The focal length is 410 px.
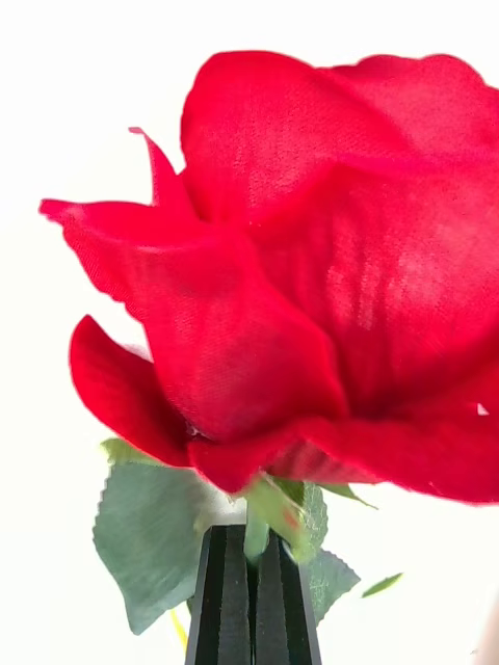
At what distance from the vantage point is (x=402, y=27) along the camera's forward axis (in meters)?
0.105

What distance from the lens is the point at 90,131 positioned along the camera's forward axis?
0.092 metres

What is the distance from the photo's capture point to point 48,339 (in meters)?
0.098

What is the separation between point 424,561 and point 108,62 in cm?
17.9

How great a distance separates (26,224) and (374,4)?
0.102 m

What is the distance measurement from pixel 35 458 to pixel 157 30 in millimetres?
106

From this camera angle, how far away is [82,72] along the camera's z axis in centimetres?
8.9

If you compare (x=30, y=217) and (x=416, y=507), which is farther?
(x=416, y=507)

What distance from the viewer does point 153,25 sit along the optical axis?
9.1 cm

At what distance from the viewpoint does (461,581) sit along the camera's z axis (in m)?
0.150

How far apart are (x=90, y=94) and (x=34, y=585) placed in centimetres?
12.5

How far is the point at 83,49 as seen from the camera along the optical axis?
8.9 cm

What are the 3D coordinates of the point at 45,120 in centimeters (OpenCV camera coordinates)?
(-4.4, -4.7, 8.9)

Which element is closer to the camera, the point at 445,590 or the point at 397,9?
the point at 397,9

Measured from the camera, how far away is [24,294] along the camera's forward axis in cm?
9.5

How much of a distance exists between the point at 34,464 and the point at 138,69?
0.324 feet

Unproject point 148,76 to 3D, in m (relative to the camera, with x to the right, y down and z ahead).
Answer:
(-0.022, -0.059, 0.093)

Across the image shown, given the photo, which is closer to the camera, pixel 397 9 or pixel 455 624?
pixel 397 9

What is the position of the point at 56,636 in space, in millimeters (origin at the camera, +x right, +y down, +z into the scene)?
(-52, 84, 113)

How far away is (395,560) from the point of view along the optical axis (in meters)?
0.137
